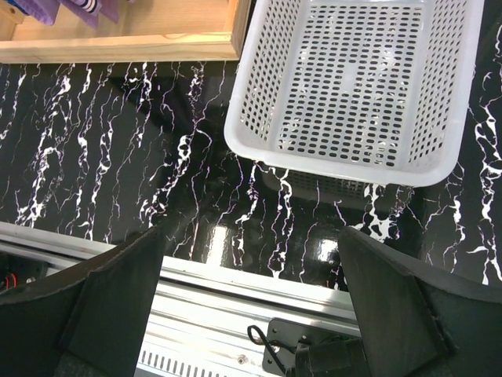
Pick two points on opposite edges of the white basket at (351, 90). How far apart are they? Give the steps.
True size ≈ 26.5 cm
Opposite edges: (240, 63), (468, 97)
Size in the image = √((468 - 240)² + (97 - 63)²) = 231 px
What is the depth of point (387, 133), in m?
0.435
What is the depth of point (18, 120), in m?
0.635
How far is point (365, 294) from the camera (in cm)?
11.3
